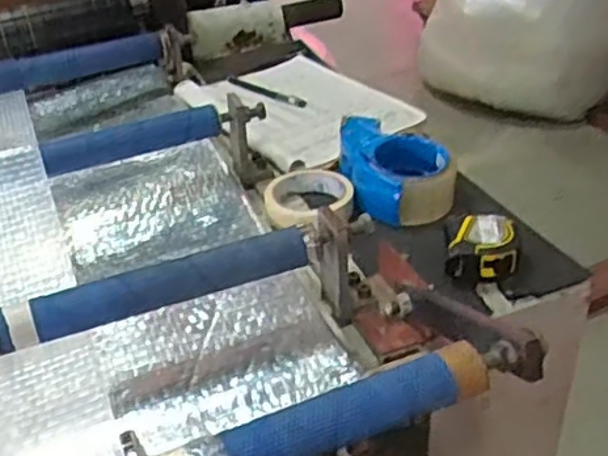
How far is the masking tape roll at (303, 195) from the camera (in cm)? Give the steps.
Edges: (263, 202), (354, 191)
Real size ≈ 10.0 cm
Apparent size = √((354 − 263)² + (202 − 191)²) = 92 px
Focal length ≈ 770 px
Distance = focal length × real size / apparent size = 770 × 10.0 / 92 = 83.7 cm
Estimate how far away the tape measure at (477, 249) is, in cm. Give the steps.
Edges: (446, 249), (519, 249)
Real size ≈ 6.9 cm
Apparent size = 519 − 446 = 73 px
Distance = focal length × real size / apparent size = 770 × 6.9 / 73 = 72.8 cm
